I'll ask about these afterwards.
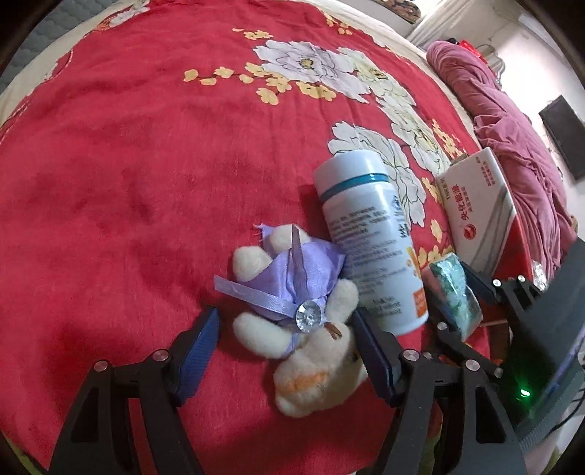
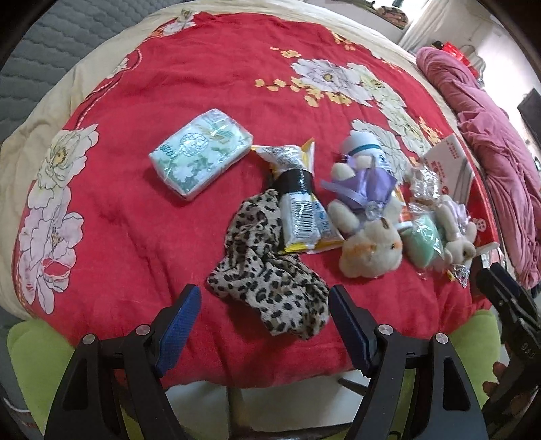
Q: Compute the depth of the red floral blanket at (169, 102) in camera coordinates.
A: Approximately 18.9 cm
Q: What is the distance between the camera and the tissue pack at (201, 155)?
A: Approximately 14.8 cm
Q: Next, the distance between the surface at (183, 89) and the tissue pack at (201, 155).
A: Approximately 14.0 cm
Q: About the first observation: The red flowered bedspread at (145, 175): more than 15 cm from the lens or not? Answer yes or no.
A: No
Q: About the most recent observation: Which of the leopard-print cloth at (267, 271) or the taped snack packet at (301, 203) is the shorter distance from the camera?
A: The leopard-print cloth
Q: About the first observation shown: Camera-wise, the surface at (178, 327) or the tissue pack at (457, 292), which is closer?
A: The surface at (178, 327)
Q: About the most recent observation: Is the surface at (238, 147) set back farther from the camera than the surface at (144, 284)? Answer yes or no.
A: Yes
